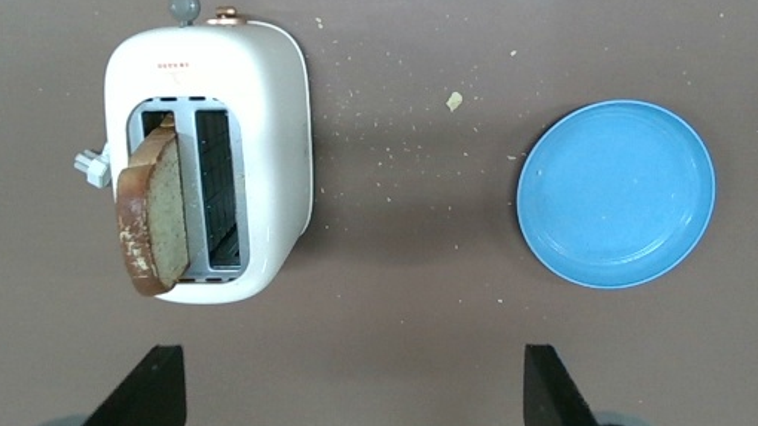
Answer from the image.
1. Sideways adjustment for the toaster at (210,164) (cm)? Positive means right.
-14.2
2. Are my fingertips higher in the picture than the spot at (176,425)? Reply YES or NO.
YES.
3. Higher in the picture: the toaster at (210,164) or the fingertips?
The toaster at (210,164).
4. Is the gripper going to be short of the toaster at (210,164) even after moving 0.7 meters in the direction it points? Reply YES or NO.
NO.
